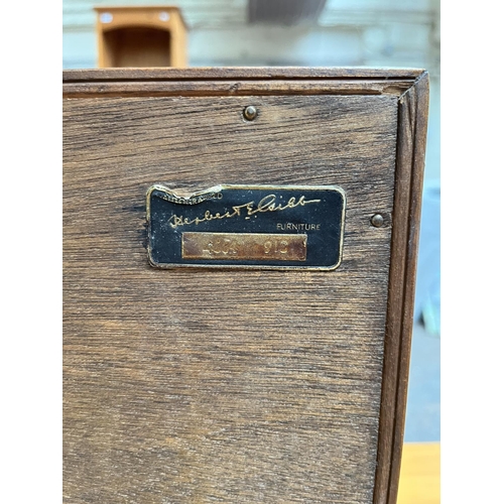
(1) how long the brass plate insert at (244,246) is? Round it. Answer in a sentence.
Solution: I'd guess 4 cm.
(2) Estimate the actual length of the metal maker's label at (246,227). Round it. Answer in a sentence.
Solution: I'd put the metal maker's label at (246,227) at 6 cm.
